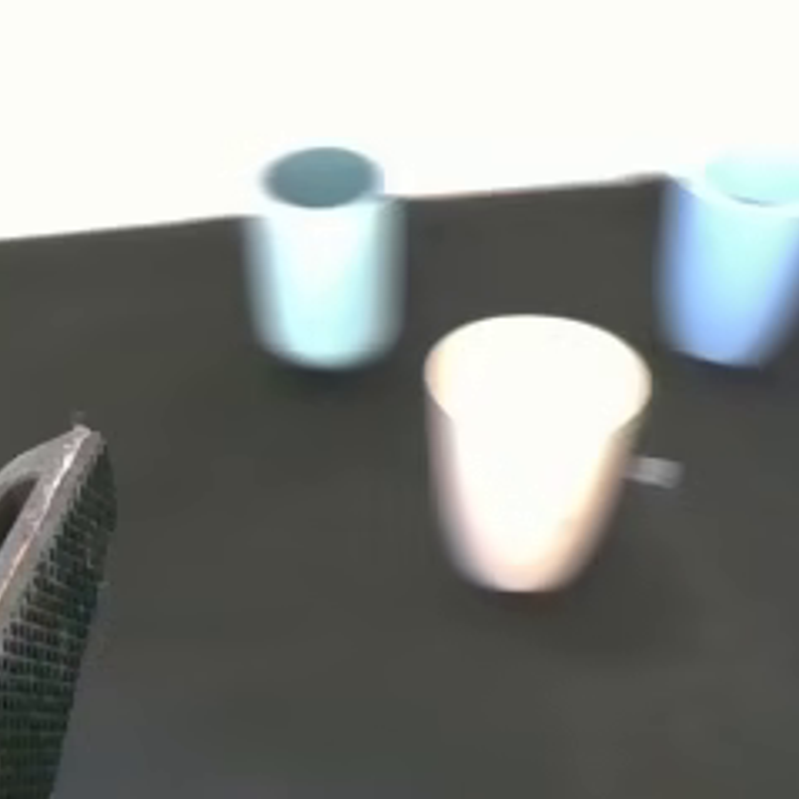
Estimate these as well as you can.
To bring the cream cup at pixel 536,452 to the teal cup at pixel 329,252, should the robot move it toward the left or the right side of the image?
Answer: left
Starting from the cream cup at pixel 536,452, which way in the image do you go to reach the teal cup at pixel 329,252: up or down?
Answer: up
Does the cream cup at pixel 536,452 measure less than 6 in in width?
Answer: yes
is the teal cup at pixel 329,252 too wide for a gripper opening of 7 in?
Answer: no
